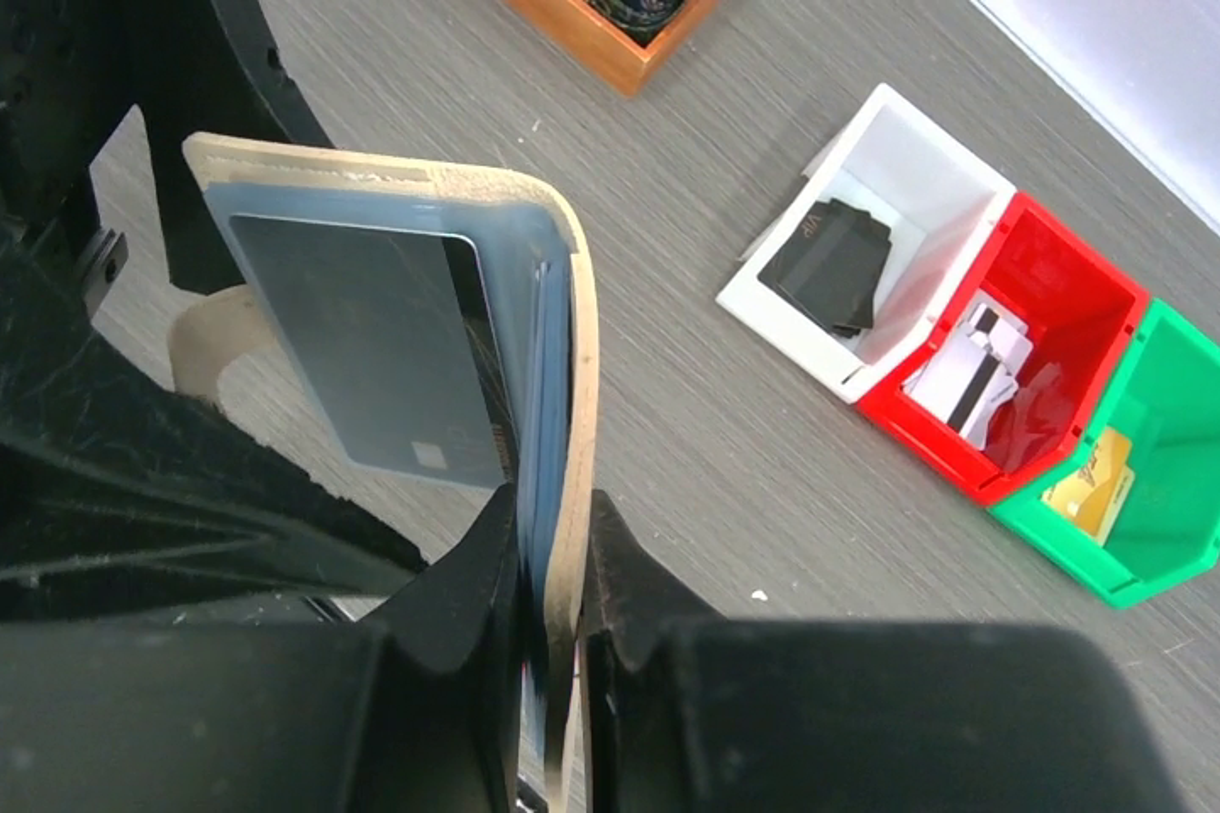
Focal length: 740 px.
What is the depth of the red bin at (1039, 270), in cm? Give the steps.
Physical size ≈ 18.4 cm
Edges: (939, 471), (1101, 258)
Apparent size = √((1101 − 939)² + (471 − 258)²) = 268 px
Depth = focal length × physical size ÷ apparent size = 740 × 18.4 ÷ 268 = 50.8 cm
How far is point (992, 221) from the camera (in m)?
0.491
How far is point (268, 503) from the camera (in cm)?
12.3
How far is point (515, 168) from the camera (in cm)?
52.2
